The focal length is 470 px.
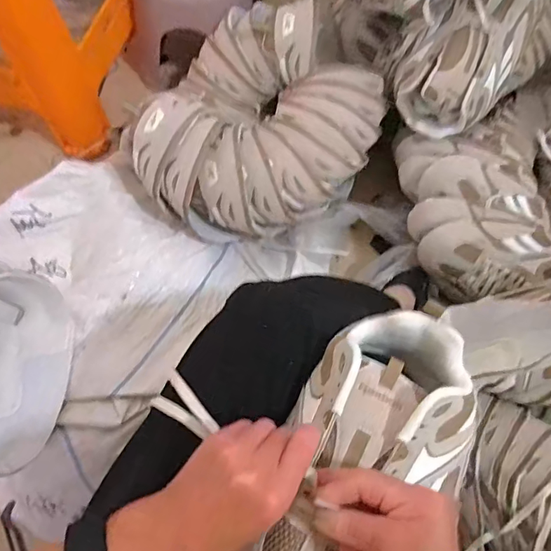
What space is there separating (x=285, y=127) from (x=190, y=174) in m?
0.16

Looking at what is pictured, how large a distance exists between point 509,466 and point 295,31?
685 mm

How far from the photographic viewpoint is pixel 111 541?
256 millimetres

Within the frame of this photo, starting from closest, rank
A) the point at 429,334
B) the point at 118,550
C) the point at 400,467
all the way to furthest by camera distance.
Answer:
the point at 118,550 < the point at 400,467 < the point at 429,334

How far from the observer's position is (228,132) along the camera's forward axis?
69.9 cm

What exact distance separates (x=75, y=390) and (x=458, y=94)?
0.67 meters

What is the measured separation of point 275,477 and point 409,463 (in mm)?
106

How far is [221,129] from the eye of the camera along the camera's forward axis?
692 mm

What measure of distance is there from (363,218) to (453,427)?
54.3 cm

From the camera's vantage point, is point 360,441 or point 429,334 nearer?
point 360,441

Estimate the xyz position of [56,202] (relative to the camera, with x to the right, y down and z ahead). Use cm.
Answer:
(-32.9, -10.6, 72.1)

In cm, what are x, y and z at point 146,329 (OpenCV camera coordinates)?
(-18.4, 7.9, 67.1)

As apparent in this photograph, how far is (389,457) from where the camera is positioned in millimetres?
312

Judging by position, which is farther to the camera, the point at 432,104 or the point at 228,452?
the point at 432,104

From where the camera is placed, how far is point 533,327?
20.69 inches

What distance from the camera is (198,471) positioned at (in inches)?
10.76

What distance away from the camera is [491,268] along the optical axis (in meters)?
0.67

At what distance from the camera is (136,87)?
971mm

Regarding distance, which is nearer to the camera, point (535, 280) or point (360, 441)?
point (360, 441)

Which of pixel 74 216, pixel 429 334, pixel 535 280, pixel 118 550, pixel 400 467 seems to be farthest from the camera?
pixel 74 216

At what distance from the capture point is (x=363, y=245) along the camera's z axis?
81.9 cm

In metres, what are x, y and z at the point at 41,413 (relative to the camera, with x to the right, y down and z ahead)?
(-0.296, 0.176, 0.585)

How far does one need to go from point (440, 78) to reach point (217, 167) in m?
0.33
